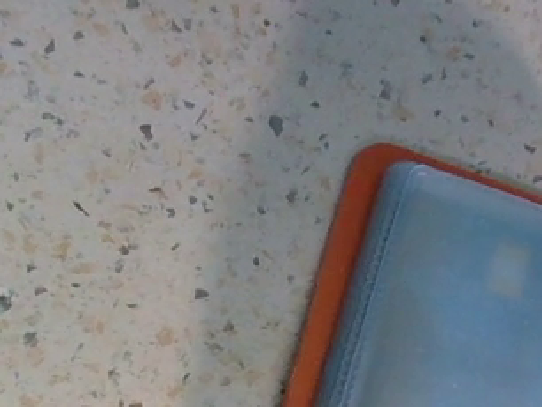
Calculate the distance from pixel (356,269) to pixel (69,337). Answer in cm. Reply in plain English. About 6.2 cm apart.
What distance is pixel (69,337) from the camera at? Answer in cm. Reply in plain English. That's 13.8 cm.
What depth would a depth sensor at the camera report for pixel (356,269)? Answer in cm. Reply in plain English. 15.0 cm or so.
